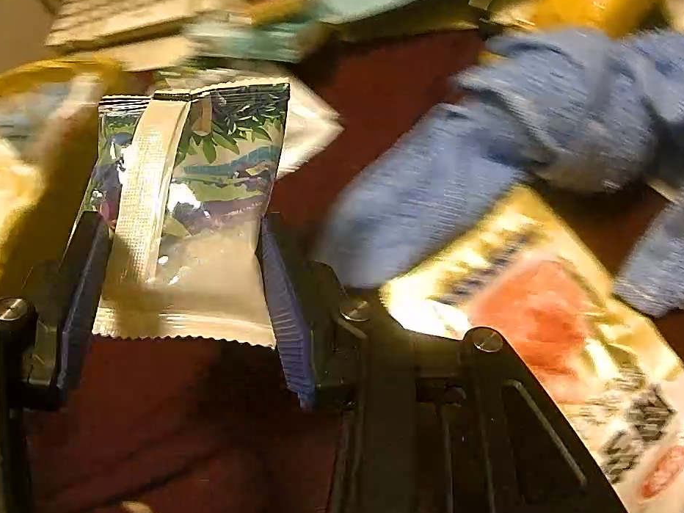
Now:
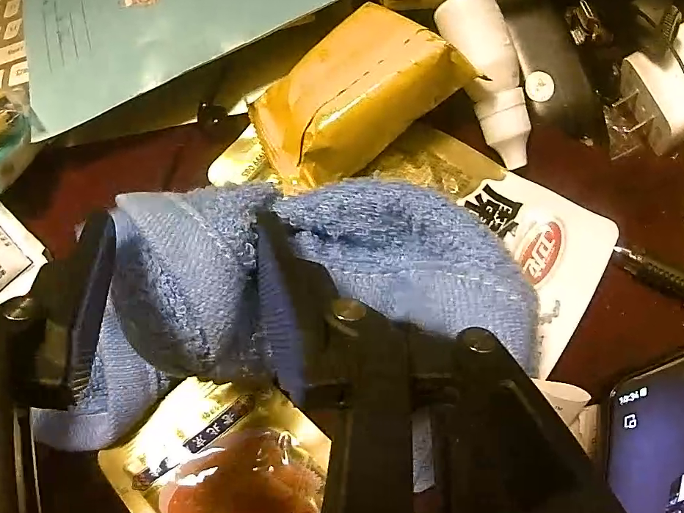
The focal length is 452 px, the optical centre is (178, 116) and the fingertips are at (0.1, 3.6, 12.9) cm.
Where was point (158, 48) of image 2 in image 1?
out of view
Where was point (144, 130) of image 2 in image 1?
[416, 31]
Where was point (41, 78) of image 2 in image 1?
out of view
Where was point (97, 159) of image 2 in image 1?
[378, 49]
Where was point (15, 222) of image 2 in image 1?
[305, 90]
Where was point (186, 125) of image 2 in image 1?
[458, 26]
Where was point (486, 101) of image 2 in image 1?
[681, 19]
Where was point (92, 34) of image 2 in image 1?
out of view
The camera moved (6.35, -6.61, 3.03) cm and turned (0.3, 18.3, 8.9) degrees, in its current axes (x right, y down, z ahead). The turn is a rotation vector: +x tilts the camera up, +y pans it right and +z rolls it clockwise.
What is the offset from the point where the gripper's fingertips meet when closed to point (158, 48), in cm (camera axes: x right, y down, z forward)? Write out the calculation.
In image 1: out of view, so can't triangulate
Depth ≈ 19.6 cm
Right of the camera = (x - centre x) * depth / focal length = (158 - 178) * 19.6 / 452 = -0.9 cm
Down from the camera = (y - centre y) * depth / focal length = (48 - 116) * 19.6 / 452 = -2.9 cm
From the fingertips = (right, down, depth) - fingertips = (-0.9, -2.9, 19.6) - (0.1, 3.6, 12.9) = (-1.0, -6.5, 6.7) cm
Between the fingers? no
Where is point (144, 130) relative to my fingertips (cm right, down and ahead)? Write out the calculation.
In image 1: (416, 31)
Lens distortion: too large to triangulate
Depth ≈ 21.3 cm
Right of the camera = (x - centre x) * depth / focal length = (144 - 178) * 21.3 / 452 = -1.6 cm
Down from the camera = (y - centre y) * depth / focal length = (130 - 116) * 21.3 / 452 = 0.7 cm
From the fingertips = (right, down, depth) - fingertips = (-1.6, 0.7, 21.3) - (0.1, 3.6, 12.9) = (-1.7, -2.9, 8.4) cm
Between the fingers? no
